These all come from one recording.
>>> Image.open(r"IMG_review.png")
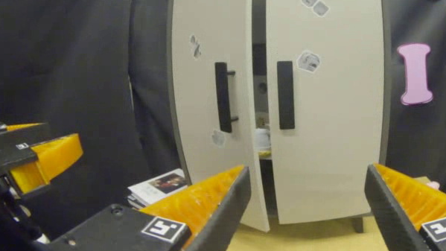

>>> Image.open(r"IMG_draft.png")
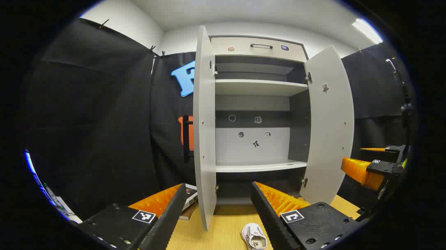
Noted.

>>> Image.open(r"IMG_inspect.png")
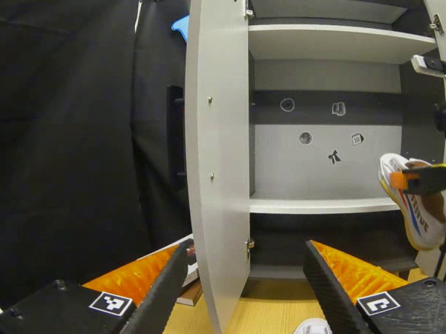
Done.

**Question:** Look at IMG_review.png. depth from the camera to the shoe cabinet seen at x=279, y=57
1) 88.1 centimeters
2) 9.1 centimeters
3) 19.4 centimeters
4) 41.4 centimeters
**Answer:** 4)

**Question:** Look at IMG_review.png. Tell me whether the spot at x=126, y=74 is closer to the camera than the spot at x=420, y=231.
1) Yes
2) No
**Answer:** 2)

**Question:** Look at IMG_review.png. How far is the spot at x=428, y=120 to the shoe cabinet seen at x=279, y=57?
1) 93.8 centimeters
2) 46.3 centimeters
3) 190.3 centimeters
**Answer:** 1)

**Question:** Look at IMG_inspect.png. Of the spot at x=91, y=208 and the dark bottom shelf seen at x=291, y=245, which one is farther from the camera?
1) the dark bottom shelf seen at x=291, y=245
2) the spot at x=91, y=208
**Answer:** 2)

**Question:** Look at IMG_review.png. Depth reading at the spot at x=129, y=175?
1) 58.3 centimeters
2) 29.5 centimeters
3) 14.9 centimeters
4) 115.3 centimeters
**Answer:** 4)

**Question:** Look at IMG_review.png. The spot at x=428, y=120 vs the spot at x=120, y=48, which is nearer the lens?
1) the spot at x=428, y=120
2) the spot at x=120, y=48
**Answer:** 1)

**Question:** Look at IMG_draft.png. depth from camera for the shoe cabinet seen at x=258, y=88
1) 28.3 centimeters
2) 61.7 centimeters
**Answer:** 2)

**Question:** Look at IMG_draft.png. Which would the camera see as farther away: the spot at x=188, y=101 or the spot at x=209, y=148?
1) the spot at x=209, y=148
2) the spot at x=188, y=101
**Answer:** 2)

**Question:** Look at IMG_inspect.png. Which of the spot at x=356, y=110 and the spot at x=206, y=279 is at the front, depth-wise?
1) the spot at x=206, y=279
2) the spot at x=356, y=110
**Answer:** 1)

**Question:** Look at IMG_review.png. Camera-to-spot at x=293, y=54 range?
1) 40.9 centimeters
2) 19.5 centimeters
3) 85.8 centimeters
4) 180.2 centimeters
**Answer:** 1)

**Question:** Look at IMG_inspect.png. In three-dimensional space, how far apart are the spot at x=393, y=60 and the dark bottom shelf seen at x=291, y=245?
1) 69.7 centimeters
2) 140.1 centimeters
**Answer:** 1)

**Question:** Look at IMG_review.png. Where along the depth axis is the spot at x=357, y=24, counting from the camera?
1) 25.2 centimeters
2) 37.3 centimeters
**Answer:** 2)

